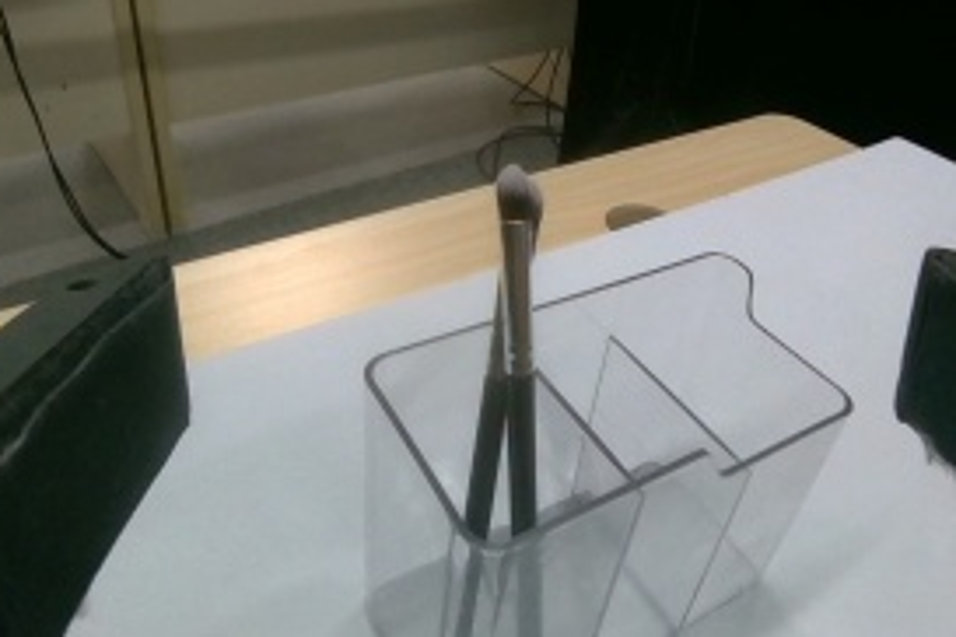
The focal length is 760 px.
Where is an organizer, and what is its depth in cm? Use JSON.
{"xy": [632, 372], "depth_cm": 22.8}
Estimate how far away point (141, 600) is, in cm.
23.5
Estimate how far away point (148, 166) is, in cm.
141.5
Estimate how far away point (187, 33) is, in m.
1.346
